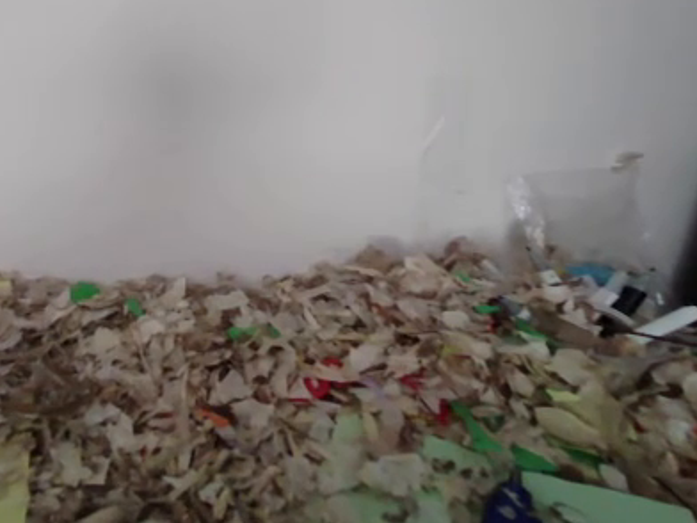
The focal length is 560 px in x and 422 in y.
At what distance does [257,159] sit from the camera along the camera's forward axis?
53.9 cm

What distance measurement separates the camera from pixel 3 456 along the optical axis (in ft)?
1.342

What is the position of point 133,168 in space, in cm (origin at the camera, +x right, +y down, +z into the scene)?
(-19.8, -11.0, 49.8)

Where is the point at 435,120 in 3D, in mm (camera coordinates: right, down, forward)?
(89, -190, 588)

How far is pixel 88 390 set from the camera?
19.41 inches

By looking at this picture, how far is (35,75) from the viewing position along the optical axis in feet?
1.323

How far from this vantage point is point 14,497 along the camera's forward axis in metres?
0.391

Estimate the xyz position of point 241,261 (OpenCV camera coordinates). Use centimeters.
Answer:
(-11.2, 0.0, 60.9)

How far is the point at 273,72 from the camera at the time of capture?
1.587 ft

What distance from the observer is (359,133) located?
0.564 m

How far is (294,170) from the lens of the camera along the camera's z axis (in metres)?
0.561

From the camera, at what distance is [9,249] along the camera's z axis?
501 mm
